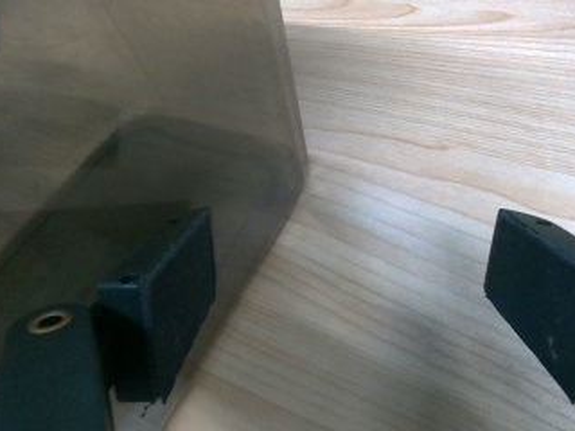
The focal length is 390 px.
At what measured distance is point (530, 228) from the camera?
8.1 cm

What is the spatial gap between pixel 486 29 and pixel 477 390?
17.3 centimetres

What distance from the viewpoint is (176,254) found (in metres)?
0.08

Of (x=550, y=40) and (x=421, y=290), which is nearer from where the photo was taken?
(x=421, y=290)

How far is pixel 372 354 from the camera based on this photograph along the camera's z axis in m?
0.12

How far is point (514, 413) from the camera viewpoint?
4.11 inches

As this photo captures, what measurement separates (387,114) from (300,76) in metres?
0.06

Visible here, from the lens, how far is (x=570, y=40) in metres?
0.17

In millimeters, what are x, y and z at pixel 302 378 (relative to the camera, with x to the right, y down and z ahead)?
(5, 52, 125)

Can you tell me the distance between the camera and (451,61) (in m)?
0.18

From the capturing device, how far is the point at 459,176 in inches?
5.88

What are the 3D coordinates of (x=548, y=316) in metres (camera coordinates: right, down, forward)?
(0.052, 0.020, 0.074)

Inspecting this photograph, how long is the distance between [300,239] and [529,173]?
9.1 centimetres

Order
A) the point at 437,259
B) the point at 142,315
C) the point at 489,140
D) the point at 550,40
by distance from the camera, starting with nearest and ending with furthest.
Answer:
the point at 142,315 < the point at 437,259 < the point at 489,140 < the point at 550,40

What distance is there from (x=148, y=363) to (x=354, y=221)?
9.9 centimetres

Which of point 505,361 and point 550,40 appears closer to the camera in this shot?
point 505,361

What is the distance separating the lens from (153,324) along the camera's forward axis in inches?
2.72
